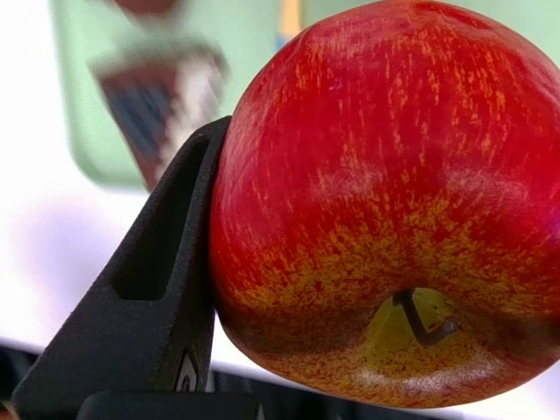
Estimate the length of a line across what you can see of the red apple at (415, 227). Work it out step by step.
True span ≈ 7.5 cm
Edges: (393, 405), (445, 3)
Span in the image = √((445 - 393)² + (405 - 3)²) = 405 px
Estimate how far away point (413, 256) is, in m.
0.08
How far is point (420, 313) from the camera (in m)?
0.10
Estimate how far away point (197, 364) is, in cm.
8.4
